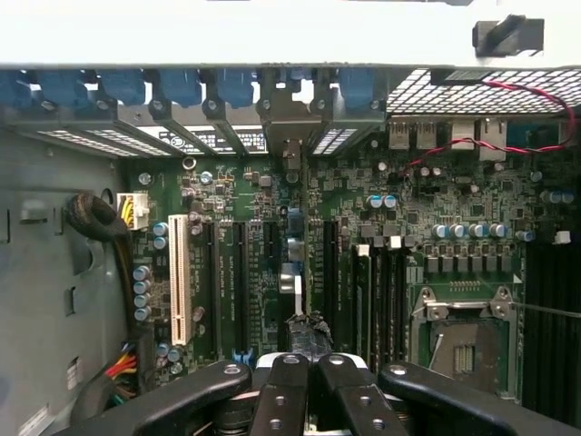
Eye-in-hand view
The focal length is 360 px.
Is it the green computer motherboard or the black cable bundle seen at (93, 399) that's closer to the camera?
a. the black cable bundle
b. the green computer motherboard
a

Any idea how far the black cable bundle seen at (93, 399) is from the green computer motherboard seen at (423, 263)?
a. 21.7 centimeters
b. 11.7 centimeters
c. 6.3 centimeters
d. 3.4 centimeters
a

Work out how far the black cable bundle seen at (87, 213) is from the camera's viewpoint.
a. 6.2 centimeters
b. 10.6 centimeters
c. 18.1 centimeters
c

